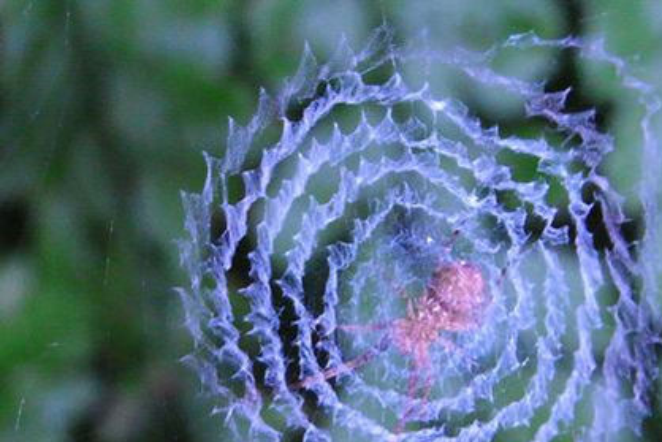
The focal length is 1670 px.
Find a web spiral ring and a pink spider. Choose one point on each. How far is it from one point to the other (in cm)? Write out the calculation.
Web spiral ring: at (376, 257), depth ~ 15.5 cm
Pink spider: at (425, 330), depth ~ 16.2 cm
Difference across the image ~ 0.8 cm
Depth difference = 16.2 - 15.5 = 0.7 cm
Straight-line distance = sqrt(difference across the image**2 + depth difference**2) = sqrt(0.8**2 + 0.7**2) = 1.1 cm
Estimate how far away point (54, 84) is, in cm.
14.5
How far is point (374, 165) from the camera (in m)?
0.152
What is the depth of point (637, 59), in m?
0.155
